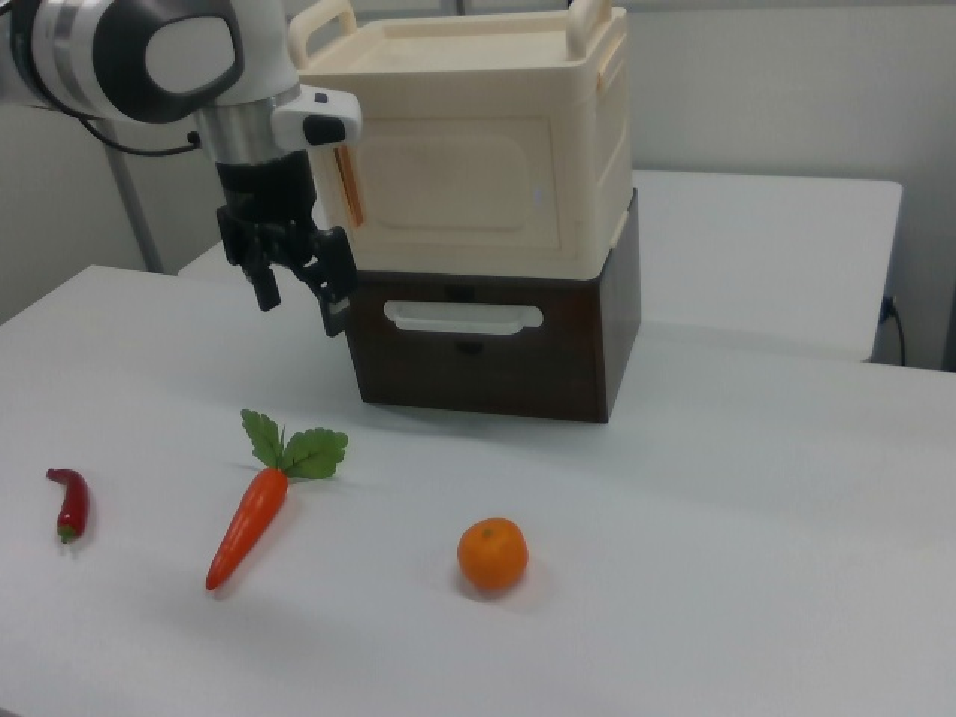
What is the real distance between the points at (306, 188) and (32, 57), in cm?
22.2
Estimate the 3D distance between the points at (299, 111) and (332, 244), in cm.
11.0
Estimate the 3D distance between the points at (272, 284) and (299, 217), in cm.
12.3
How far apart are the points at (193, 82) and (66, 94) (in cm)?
9.2
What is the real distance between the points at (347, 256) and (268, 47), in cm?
17.7
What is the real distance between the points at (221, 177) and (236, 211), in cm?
3.0
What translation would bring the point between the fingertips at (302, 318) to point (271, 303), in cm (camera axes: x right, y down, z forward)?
-3.4, -1.5, 2.2
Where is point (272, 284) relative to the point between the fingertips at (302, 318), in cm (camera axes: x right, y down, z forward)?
-3.2, -3.3, 1.7
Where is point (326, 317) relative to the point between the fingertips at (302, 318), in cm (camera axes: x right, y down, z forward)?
3.0, 0.1, -4.6
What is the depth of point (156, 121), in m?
0.632
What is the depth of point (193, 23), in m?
0.611
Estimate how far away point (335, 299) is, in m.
0.774
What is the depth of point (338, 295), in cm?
76.9
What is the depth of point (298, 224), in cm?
76.2
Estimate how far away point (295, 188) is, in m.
0.748
